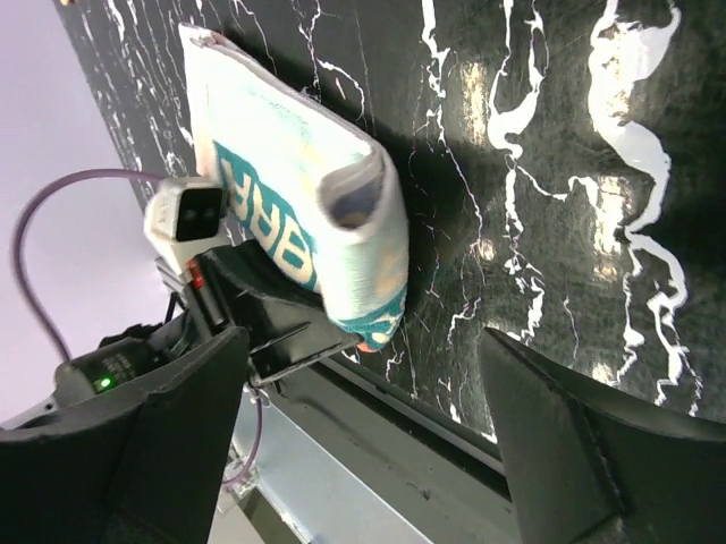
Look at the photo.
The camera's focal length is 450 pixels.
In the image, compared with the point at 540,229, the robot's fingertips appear lower.
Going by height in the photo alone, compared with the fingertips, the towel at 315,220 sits higher.
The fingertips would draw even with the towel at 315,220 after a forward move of 7.0 centimetres.
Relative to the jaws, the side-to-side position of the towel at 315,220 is 2.2 centimetres left.
